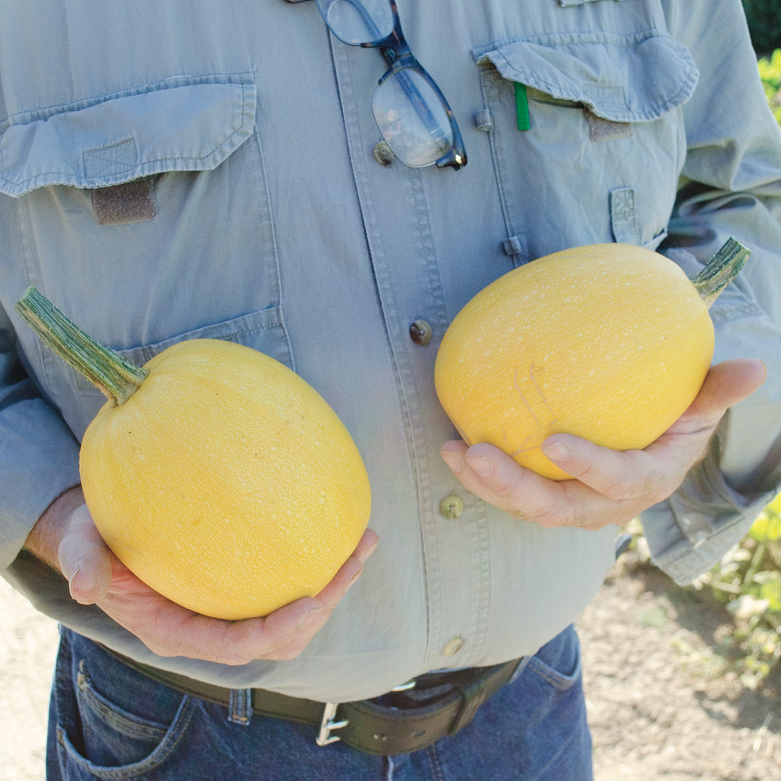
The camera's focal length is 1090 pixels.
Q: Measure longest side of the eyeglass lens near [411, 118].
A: Looks like 0.051 m.
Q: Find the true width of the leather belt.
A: Approximately 0.032 m.
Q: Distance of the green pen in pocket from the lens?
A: 0.613 m, roughly.
